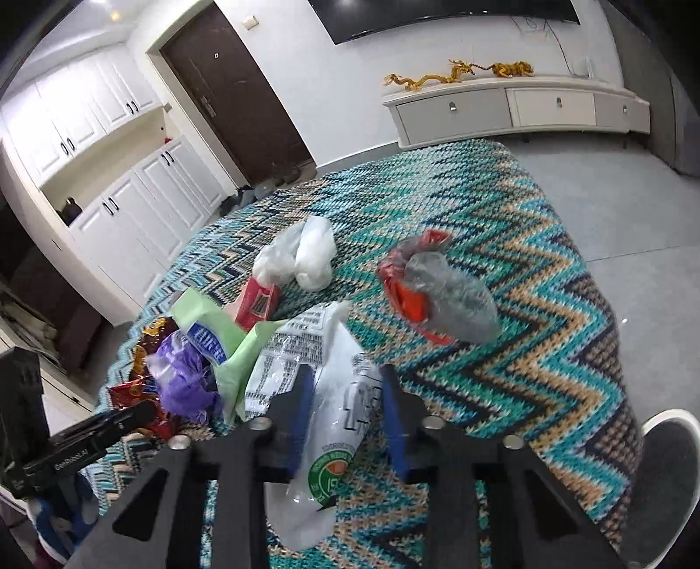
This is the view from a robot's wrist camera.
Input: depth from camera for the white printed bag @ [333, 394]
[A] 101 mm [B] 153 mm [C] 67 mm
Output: A
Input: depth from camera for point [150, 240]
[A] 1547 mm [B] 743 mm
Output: A
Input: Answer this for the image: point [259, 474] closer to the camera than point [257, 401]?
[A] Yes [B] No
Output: A
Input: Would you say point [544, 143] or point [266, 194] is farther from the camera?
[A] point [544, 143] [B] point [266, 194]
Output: B
